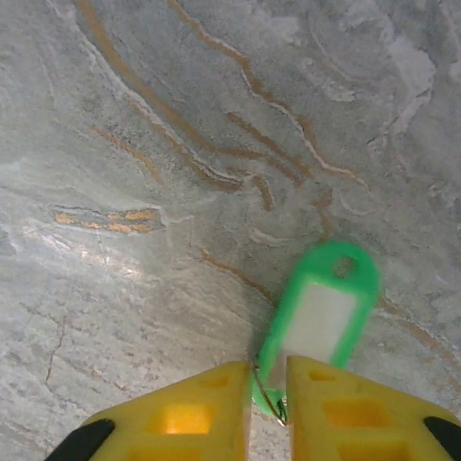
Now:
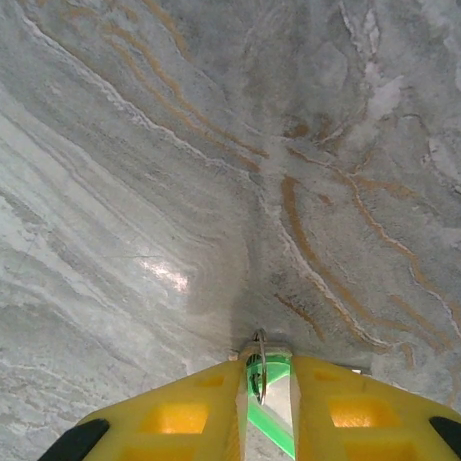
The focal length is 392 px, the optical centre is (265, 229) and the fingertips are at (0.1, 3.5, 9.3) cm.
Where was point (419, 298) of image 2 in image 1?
[262, 114]
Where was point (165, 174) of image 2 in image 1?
out of view
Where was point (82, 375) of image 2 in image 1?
out of view
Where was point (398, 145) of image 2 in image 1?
out of view
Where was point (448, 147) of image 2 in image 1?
out of view
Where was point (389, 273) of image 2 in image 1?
[220, 84]
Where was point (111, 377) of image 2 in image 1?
out of view
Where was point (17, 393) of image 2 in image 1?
out of view
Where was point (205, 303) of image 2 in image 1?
[12, 146]
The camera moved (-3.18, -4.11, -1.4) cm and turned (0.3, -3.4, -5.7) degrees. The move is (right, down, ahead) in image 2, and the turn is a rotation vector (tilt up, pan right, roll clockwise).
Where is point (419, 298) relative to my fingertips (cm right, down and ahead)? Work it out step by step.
In image 1: (262, 114)
Lens distortion: small
Corrected for the turn = (262, 114) rotated by (-0.3, 3.4, 5.7) degrees = (297, 117)
Disparity in y = 117 - 298 = -181 px
Pixels from centre = 117 - 229 = -112 px
Depth = (focal length × move down - pixels from centre × move ahead) / disparity = (392 × (-4.11) - (-112) × (-1.4)) / (-181) = (-1611.12 - 156.8) / (-181) = -1767.92 / (-181) = 9.8 cm
Right of the camera = (x - centre x) × depth / focal length = (419 - 265) × 9.8 / 392 = 3.9 cm
Down from the camera = (y - centre y) × depth / focal length = (298 - 229) × 9.8 / 392 = 1.7 cm
From the fingertips = (right, down, depth) - fingertips = (3.9, 1.7, 9.8) - (0.1, 3.5, 9.3) = (3.8, -1.8, 0.5) cm
Would the fingertips close on that exact spot? maybe
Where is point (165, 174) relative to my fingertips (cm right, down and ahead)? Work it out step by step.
In image 1: out of view, so can't triangulate
Estimated depth ≈ 9.0 cm
Right of the camera = (x - centre x) × depth / focal length = (165 - 265) × 9.0 / 392 = -2.3 cm
Down from the camera = (y - centre y) × depth / focal length = (174 - 229) × 9.0 / 392 = -1.3 cm
From the fingertips = (right, down, depth) - fingertips = (-2.3, -1.3, 9.0) - (0.1, 3.5, 9.3) = (-2.4, -4.8, -0.3) cm
Would the fingertips close on that exact spot? no
